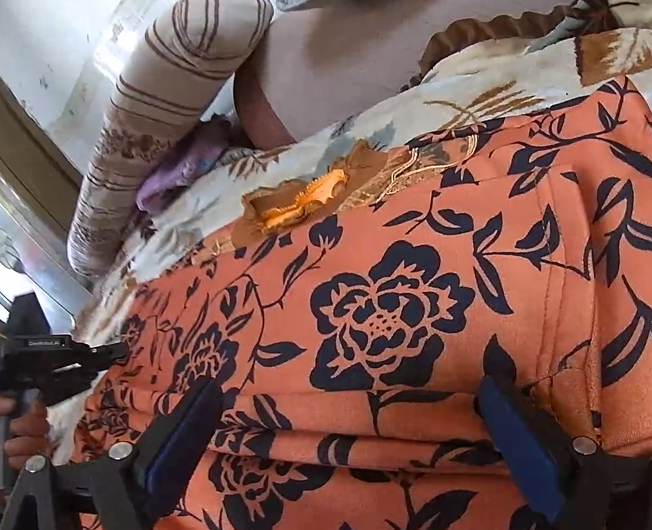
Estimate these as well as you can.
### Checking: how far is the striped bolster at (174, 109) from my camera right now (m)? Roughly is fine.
About 0.42 meters.

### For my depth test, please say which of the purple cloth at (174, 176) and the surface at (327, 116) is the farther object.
Farther: the purple cloth at (174, 176)

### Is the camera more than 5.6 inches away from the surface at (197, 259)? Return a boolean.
True

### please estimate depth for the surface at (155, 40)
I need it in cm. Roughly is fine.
It's 32 centimeters away.

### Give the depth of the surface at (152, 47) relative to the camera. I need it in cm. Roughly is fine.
It's about 32 centimeters away.

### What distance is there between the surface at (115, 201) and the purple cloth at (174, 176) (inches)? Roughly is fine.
Straight line: 6 inches.

